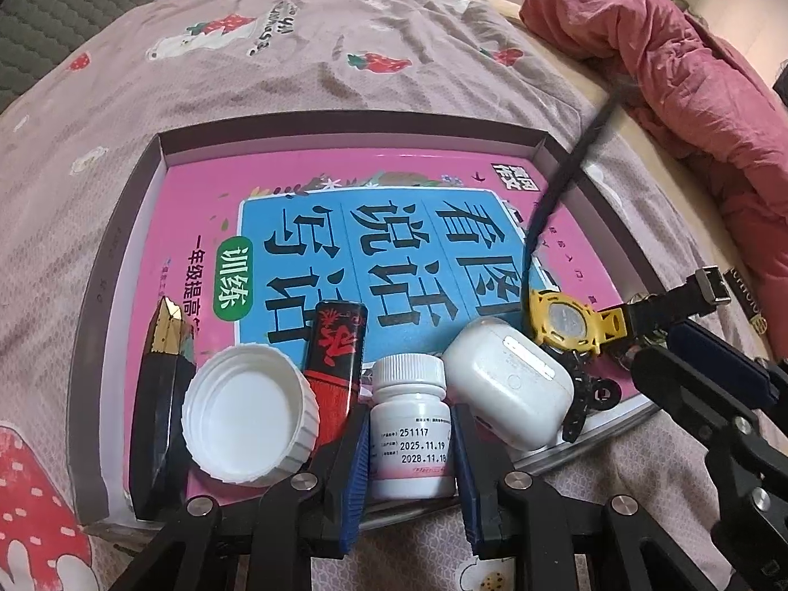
(1) The pink book is fixed in place. Closer to the camera or farther from it: which way does the white pill bottle have to go to reach it?
Solution: farther
(2) Is the width of the white pill bottle smaller than 0.04 m?
Solution: yep
(3) If the robot picked up the small black clip and carried it over to the pink book, would it move up or down in the image?
Solution: up
(4) What 3D move in camera directions (left/right, up/down, forward/back) takes the shallow box at pixel (160, 174) to the position of the red-and-black tube at pixel (336, 355)? Give it in m.
Solution: right: 0.135 m / down: 0.110 m / back: 0.033 m
(5) To get to the pink book in this view, which way must the small black clip slide, left or right?
Solution: left
(6) Camera stays still; the white cap at pixel (251, 412) moves. Right or left to be horizontally centred?
Solution: right
(7) To put the white pill bottle where the small black clip is, should it go right or left in the photo?
Solution: right
(8) The pink book is where the white earbud case at pixel (506, 384) has to end up. Which way does it move, left or right?
Solution: left
